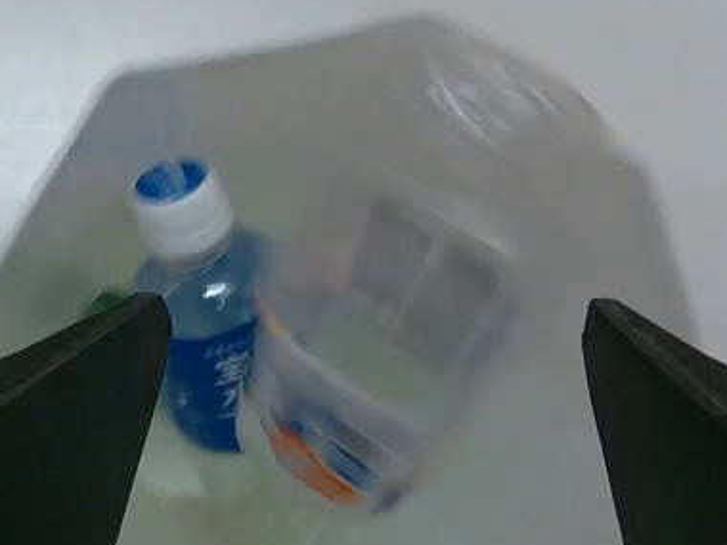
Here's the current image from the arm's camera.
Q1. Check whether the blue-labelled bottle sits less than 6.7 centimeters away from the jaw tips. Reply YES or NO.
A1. NO.

